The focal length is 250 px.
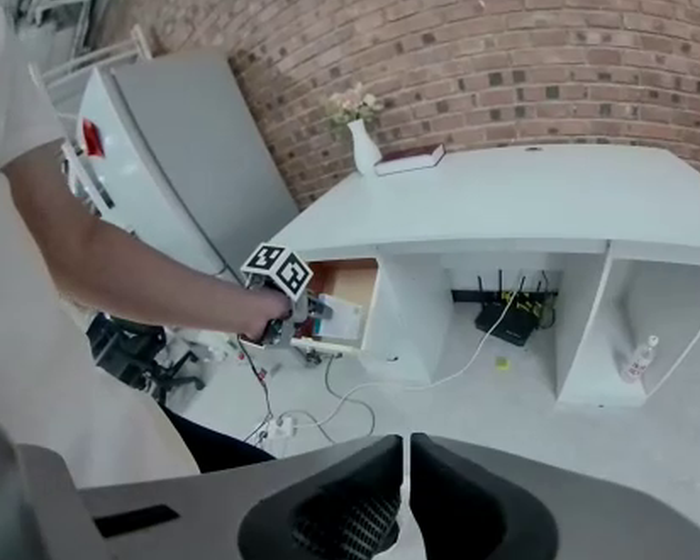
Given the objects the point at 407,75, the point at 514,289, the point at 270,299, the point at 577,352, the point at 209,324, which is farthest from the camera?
the point at 514,289

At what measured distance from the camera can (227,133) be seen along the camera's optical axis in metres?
1.002

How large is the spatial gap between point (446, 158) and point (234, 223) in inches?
33.97

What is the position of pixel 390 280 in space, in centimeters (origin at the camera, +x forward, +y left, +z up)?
(68.6, -10.8, -0.2)

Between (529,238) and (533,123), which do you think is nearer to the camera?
(529,238)

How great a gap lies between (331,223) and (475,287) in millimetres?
790

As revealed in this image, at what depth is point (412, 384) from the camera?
1.035 m

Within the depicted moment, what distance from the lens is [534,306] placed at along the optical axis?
3.215ft

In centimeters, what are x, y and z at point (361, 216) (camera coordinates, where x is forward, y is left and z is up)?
(69.7, -2.9, 17.3)

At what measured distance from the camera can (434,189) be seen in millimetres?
666

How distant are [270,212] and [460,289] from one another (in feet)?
3.227

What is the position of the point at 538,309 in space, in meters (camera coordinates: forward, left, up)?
(0.962, -0.848, -0.121)

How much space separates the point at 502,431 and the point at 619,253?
2.381 ft

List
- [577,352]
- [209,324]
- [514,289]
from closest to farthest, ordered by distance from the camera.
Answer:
[209,324], [577,352], [514,289]

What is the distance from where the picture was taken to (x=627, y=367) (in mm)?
503

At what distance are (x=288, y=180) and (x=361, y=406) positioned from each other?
3.839 feet

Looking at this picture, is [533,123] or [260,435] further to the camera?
[260,435]

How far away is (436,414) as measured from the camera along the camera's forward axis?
882 millimetres

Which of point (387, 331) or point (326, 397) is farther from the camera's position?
point (326, 397)

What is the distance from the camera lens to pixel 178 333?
209.8 centimetres

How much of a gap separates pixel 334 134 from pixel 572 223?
993 mm

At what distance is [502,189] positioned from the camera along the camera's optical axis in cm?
53.4

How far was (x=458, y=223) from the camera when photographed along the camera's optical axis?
1.604 feet
